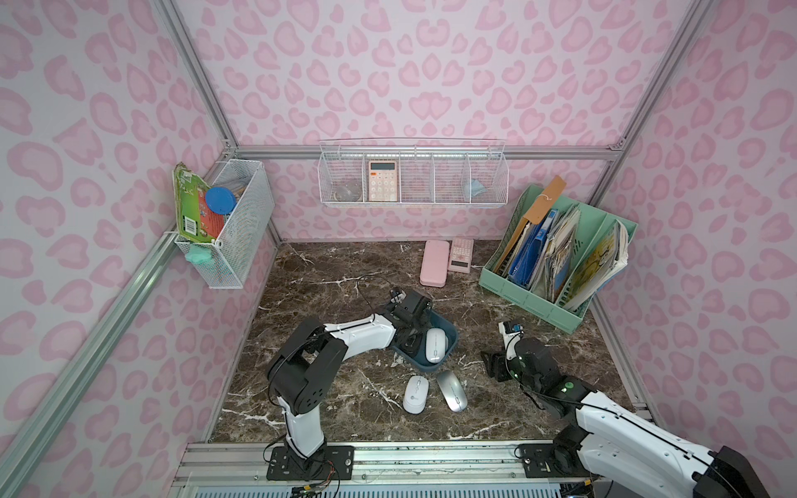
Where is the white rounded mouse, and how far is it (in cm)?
(437, 343), 92.7 cm
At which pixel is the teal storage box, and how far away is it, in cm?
(420, 359), 91.9 cm
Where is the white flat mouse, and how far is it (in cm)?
(415, 397), 82.4 cm
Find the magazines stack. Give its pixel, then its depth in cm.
(561, 237), 88.4 cm
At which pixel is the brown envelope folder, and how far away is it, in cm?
(556, 188), 92.0 cm
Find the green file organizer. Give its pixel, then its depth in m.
(548, 260), 0.875 m
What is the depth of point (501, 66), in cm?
81.6
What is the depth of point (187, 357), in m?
0.79
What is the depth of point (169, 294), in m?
0.73
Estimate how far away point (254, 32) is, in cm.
75.0
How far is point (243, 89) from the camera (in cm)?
84.3
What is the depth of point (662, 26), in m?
0.75
